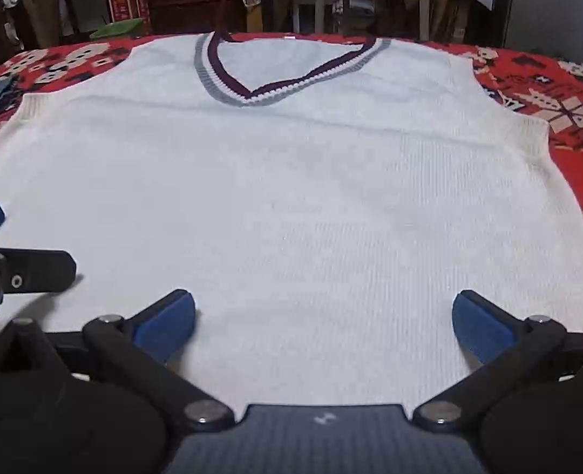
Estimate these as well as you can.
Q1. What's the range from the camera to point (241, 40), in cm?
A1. 42.1 centimeters or so.

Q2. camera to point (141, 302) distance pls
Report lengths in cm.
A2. 15.9 centimeters, roughly.

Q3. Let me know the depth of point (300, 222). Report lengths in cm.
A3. Depth: 18.6 centimeters.

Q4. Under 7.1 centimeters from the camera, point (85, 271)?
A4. no

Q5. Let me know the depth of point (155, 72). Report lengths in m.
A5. 0.339 meters, roughly.

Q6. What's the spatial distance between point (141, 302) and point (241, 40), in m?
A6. Around 0.363 meters, point to point.

